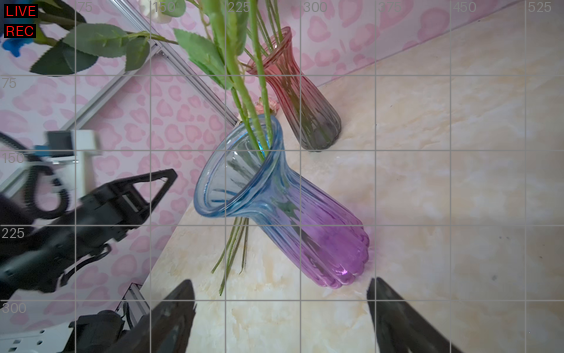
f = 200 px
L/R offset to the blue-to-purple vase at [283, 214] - 0.5 cm right.
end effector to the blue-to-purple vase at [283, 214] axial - 8.8 cm.
